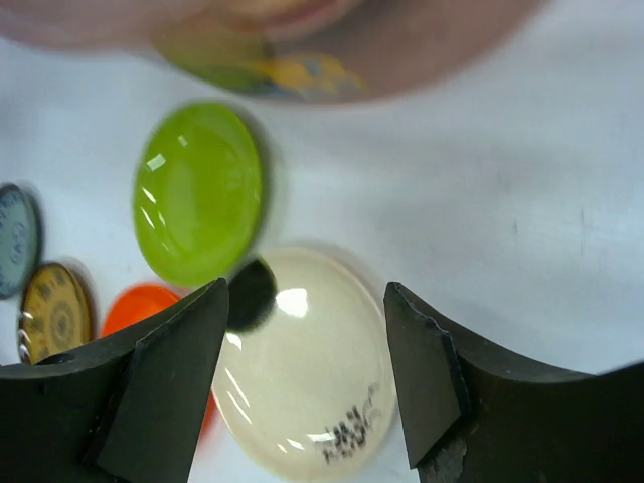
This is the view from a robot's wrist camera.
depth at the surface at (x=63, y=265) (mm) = 421
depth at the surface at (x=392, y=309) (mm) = 139
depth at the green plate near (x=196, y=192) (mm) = 328
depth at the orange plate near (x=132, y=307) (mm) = 359
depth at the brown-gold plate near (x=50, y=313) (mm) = 457
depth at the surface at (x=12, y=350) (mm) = 513
